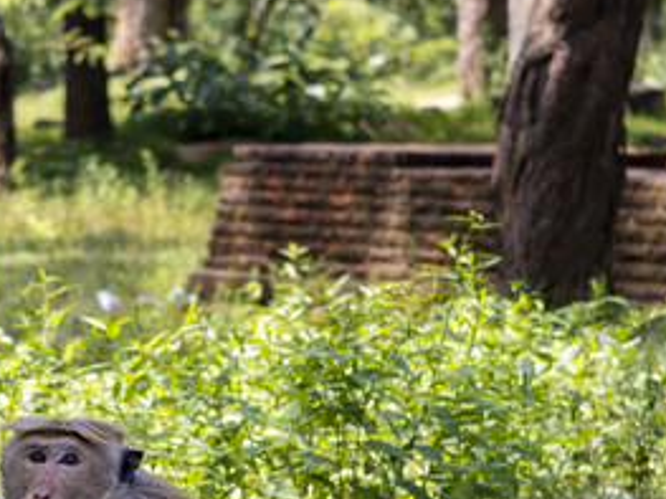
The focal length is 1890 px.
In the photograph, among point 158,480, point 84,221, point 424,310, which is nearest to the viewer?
point 158,480

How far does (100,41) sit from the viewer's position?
72.3 feet

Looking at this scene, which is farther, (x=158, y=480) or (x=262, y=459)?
(x=262, y=459)

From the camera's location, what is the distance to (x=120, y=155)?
21157 millimetres

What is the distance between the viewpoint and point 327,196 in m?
14.2

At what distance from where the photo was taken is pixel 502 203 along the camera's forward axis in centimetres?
1095

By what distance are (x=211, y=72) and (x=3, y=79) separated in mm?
2763

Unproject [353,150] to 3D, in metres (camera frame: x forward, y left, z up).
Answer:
(14.15, -0.15, 0.73)

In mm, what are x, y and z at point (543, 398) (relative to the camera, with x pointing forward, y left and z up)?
(7429, -830, -591)

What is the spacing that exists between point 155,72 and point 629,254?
1051 cm

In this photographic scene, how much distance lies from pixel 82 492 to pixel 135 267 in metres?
11.1

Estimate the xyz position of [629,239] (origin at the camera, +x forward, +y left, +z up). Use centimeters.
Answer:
(1273, -201, 7)

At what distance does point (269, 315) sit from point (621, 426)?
5.74 feet

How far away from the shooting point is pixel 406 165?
45.8 ft

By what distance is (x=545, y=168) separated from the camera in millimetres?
10630

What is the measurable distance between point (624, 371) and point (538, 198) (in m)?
2.64

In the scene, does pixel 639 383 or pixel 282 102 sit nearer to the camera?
pixel 639 383

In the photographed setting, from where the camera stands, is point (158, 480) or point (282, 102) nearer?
point (158, 480)

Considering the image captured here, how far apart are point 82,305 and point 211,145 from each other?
8189 millimetres

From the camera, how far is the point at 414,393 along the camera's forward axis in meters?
7.13

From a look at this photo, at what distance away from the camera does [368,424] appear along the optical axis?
6.91 meters

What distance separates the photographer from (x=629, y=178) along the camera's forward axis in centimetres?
1293

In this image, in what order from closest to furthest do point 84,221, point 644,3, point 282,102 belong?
point 644,3
point 84,221
point 282,102
